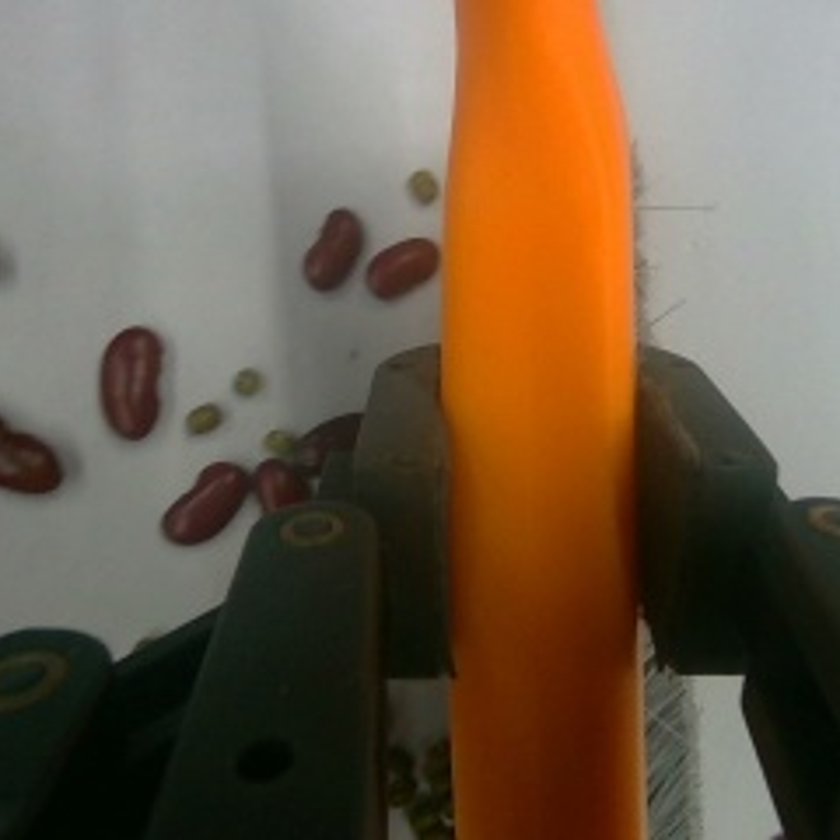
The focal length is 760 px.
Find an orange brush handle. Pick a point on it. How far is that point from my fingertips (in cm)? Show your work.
Where the fingertips would meet: pixel (534, 464), depth ~ 11.2 cm
Orange brush handle: pixel (540, 351), depth ~ 7.8 cm
Forward = object depth - fingertip depth = 7.8 - 11.2 = -3.4 cm
Right of the fingertips ~ -0.2 cm
Down from the fingertips ~ -1.3 cm
Straight-line distance = sqrt(forward**2 + right**2 + down**2) = sqrt((-3.4)**2 + (-0.2)**2 + (-1.3)**2) = 3.6 cm
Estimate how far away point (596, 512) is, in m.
0.082
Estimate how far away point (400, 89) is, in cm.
13.7
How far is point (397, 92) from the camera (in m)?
0.136
